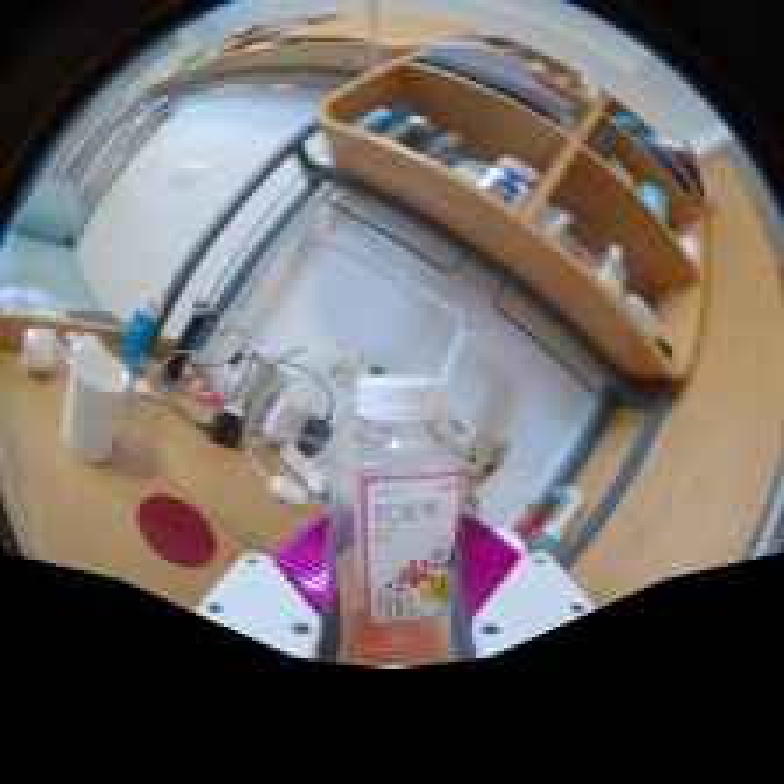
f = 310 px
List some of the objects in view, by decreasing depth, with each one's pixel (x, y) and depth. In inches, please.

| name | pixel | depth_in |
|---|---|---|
| black power adapter | [316, 432] | 20.1 |
| white power strip | [306, 470] | 19.1 |
| black power adapter | [225, 428] | 15.8 |
| white computer mouse | [285, 488] | 15.7 |
| white charging cable | [155, 369] | 15.5 |
| blue bottle | [148, 309] | 13.0 |
| dark red round coaster | [173, 530] | 8.1 |

